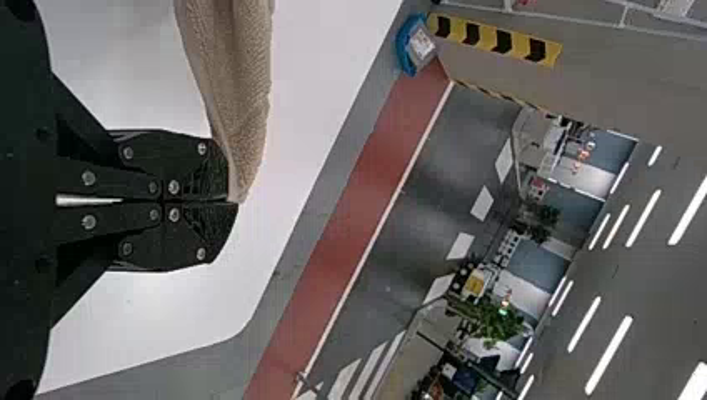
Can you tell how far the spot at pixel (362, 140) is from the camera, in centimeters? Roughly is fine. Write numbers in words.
Two hundred twenty-six centimetres.
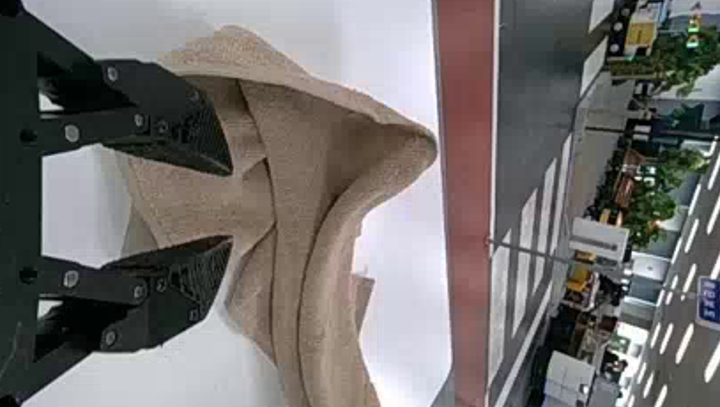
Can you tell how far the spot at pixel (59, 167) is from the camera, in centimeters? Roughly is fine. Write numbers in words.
Twenty-three centimetres.
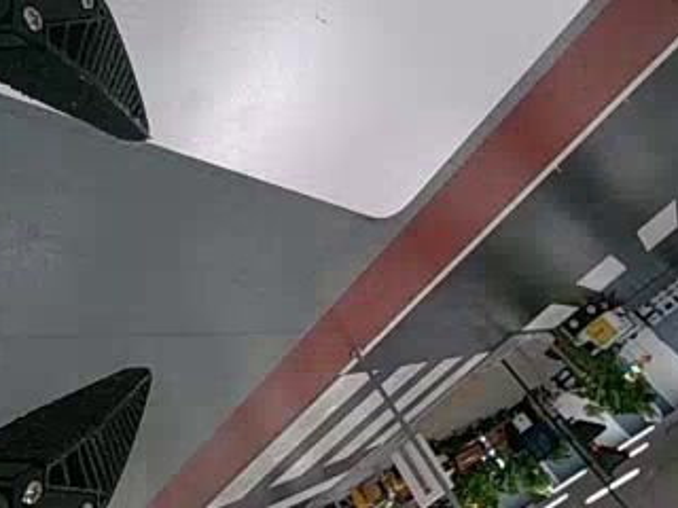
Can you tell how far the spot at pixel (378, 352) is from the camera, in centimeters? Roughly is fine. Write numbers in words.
Three hundred seventy centimetres.
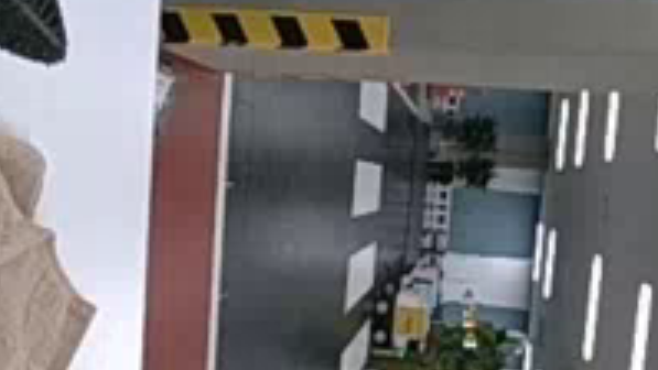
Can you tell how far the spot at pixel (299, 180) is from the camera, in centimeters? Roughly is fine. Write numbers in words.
Four hundred sixty-eight centimetres.
